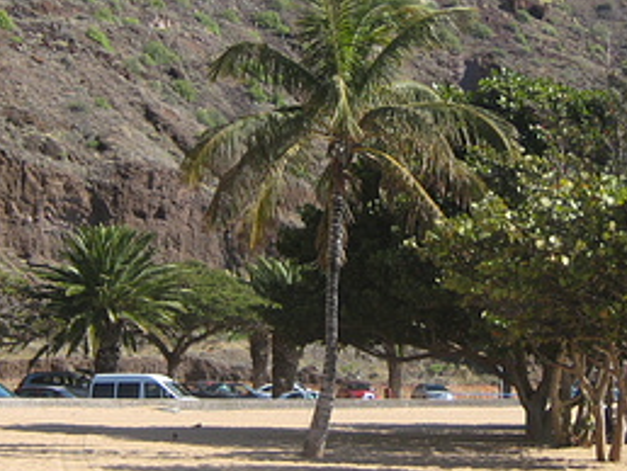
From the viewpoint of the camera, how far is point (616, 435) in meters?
21.7

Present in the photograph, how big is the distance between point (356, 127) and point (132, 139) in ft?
134

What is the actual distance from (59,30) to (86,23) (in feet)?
7.46

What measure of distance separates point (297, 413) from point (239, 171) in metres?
19.5

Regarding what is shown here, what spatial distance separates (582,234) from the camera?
1515 centimetres

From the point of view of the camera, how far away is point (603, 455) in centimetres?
2190

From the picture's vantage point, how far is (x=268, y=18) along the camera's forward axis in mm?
77998

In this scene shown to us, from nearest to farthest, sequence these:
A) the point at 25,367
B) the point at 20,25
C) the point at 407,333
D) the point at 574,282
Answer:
the point at 574,282, the point at 407,333, the point at 25,367, the point at 20,25

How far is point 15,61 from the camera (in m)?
58.8

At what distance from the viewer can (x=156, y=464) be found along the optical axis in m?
18.8

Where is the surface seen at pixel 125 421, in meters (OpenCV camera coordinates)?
(-4.68, 4.61, 30.35)

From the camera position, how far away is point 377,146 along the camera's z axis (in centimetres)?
2115

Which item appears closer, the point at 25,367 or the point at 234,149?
the point at 234,149

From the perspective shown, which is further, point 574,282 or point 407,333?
point 407,333

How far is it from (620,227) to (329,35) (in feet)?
22.9

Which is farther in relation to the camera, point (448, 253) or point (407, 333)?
point (407, 333)

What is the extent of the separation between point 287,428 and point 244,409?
10129 millimetres

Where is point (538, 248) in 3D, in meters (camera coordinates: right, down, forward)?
(2.86, 0.17, 15.26)

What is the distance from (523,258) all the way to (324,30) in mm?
6008

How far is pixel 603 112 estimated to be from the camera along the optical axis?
26.8m

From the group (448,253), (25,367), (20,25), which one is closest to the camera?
(448,253)

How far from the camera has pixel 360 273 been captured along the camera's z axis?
26.1 metres

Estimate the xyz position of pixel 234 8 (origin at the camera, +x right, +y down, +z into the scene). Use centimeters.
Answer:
(-518, -1493, 7857)
